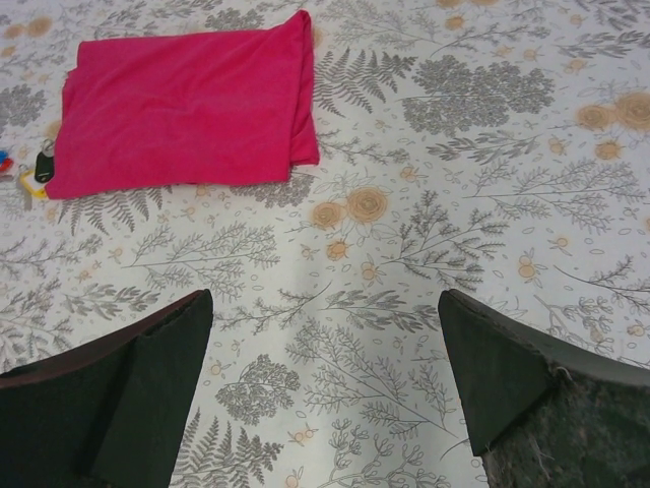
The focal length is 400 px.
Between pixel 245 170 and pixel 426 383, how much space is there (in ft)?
0.878

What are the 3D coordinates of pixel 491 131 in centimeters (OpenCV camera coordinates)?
(16.5, -11.8, 40.1)

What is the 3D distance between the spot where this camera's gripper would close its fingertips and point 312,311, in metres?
0.220

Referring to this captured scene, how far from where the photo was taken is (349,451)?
0.321 meters

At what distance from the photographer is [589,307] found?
1.085 feet

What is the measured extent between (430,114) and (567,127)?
0.440 feet

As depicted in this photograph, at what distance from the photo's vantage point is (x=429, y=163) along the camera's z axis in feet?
1.309

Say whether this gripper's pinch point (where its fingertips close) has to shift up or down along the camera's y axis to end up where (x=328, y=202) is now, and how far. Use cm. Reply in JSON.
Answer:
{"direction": "up", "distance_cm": 6.5}

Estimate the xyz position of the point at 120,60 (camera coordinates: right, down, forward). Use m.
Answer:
(-0.256, -0.231, 0.484)

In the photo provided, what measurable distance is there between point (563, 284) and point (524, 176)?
0.355 feet

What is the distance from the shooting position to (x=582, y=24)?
42.9 centimetres

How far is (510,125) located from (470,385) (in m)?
0.355

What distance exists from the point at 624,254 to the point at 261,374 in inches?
13.14

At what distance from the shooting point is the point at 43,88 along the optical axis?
0.523 m

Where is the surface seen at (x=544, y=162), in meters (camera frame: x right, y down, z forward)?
(0.209, -0.083, 0.381)

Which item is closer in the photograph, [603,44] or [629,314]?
[629,314]

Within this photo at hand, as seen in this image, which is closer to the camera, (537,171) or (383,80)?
(537,171)

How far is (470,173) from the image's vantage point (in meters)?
0.388

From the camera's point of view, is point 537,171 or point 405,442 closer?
point 405,442

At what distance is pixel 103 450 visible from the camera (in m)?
0.078

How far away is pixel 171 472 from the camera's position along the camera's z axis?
0.112m

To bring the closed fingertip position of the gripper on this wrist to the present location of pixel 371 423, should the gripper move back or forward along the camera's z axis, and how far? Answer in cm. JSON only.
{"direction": "forward", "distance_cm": 17.7}

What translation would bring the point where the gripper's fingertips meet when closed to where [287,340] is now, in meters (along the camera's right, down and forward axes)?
(-0.036, 0.064, 0.211)

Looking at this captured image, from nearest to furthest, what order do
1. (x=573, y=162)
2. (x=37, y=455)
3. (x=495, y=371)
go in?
(x=37, y=455) < (x=495, y=371) < (x=573, y=162)

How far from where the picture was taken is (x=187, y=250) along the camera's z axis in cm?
40.7

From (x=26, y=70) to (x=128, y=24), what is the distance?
0.153 m

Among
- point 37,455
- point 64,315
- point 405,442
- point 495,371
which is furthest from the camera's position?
point 64,315
